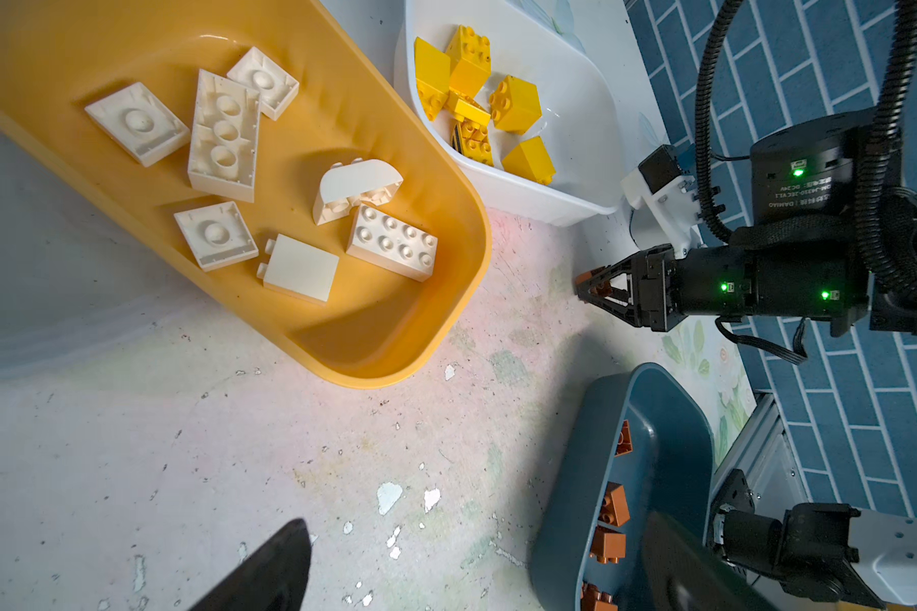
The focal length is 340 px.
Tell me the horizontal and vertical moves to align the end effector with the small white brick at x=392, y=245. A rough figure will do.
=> left 6 cm, up 3 cm
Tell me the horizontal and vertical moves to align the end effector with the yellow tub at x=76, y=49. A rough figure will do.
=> left 21 cm, up 13 cm
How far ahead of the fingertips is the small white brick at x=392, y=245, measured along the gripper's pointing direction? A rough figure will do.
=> 20 cm
